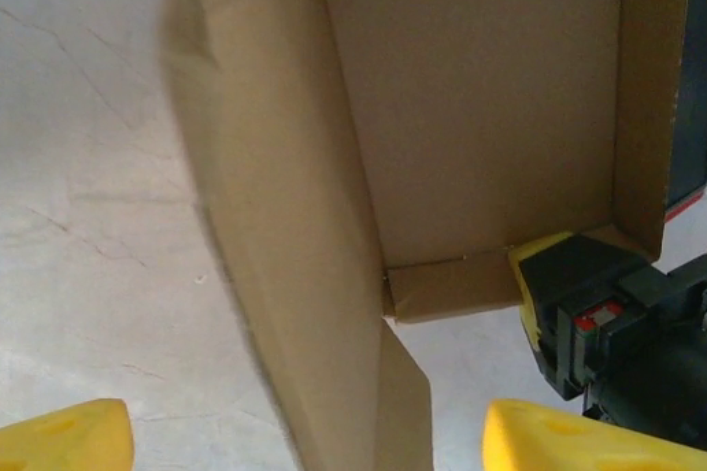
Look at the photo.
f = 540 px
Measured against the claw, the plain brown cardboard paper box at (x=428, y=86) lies right.
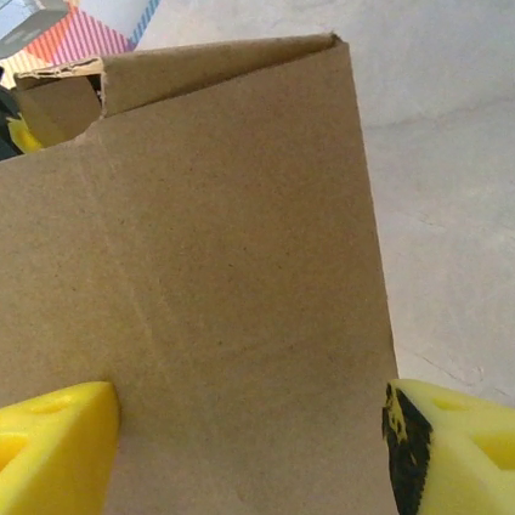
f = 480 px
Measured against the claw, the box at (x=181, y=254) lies left.
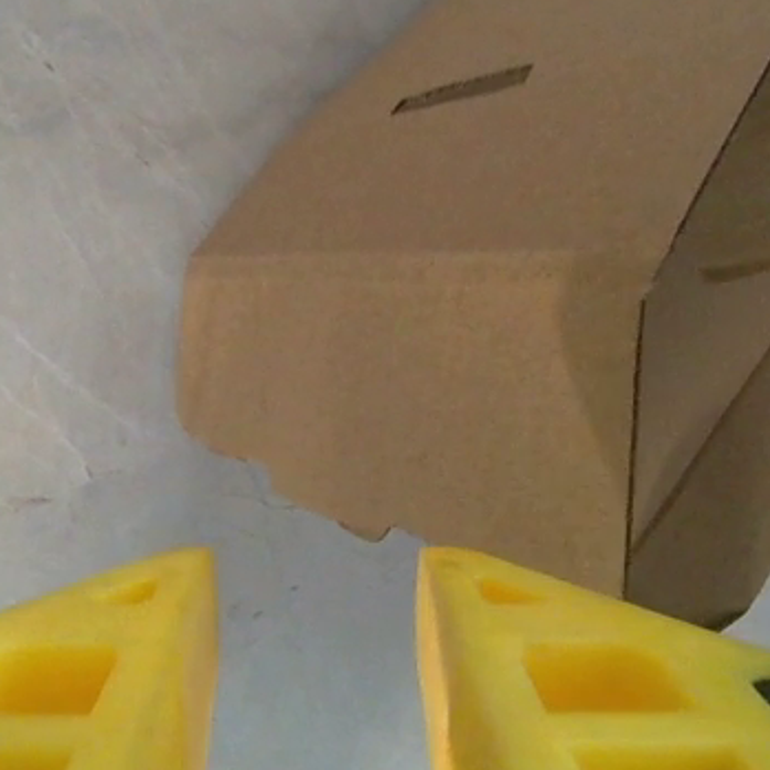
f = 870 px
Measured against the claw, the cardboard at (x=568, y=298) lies right.
